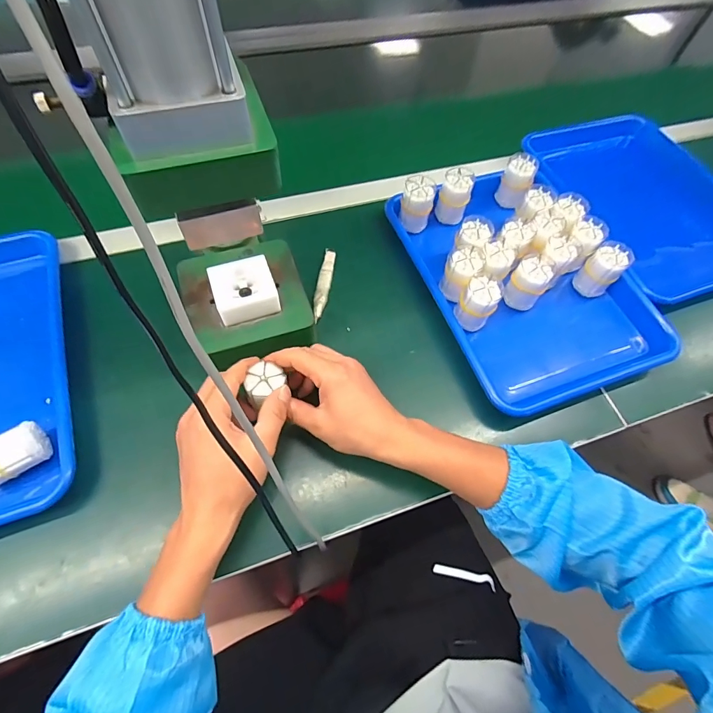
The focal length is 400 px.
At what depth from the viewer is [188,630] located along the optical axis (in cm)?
28.7

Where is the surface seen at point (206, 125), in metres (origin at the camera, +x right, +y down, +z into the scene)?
(-0.089, -0.136, 0.235)

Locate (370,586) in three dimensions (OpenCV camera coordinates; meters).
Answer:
(0.020, 0.315, 0.546)

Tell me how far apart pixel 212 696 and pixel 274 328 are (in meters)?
0.31

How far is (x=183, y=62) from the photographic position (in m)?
0.21

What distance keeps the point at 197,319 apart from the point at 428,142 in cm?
157.8

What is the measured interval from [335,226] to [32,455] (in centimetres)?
41.7

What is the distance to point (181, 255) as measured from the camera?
457mm

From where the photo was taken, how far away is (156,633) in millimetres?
271

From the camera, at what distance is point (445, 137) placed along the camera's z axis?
1610 mm

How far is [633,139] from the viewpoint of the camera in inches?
26.33

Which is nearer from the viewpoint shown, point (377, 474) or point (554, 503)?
point (554, 503)

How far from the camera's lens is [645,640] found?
291 millimetres

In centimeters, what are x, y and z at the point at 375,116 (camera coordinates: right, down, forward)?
(8.2, -100.7, 167.3)

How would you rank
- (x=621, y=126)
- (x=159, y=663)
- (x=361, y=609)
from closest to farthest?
(x=159, y=663) → (x=361, y=609) → (x=621, y=126)

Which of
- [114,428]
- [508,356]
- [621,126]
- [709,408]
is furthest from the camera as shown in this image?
[709,408]

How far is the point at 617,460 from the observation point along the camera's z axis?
1198 millimetres

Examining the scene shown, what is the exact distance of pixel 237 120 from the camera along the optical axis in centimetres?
23.7

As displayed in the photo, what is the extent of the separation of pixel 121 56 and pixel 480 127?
5.278 ft

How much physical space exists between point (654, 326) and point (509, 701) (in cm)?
43.3

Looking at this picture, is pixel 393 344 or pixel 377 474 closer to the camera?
pixel 377 474

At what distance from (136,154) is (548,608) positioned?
89.5 centimetres

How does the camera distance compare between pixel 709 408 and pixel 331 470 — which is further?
pixel 709 408
